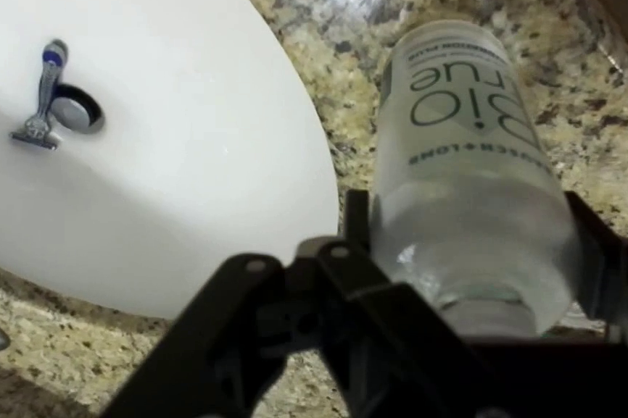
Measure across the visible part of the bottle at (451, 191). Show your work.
Physical span ≈ 5.4 cm
Endpoints: (371, 222), (545, 155)
Span in pixels = √((545 − 371)² + (222 − 155)²) = 186 px
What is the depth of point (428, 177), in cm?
14.1
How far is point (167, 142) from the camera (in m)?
0.486
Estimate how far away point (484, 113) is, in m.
0.161
